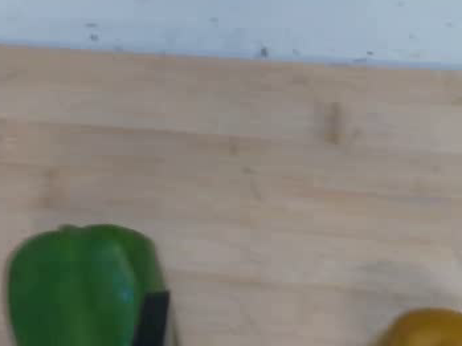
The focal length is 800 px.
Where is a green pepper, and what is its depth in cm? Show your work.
Pixel: (81, 281)
Edges: (12, 326), (161, 278)
Size in pixels = sqrt((161 - 12)**2 + (326 - 278)**2) = 157 px
Actual size ~ 6.3 cm
Depth = focal length * actual size / size in pixels = 800 * 6.3 / 157 = 32.1 cm
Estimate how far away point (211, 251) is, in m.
0.379
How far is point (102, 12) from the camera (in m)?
0.441
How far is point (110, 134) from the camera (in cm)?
41.1
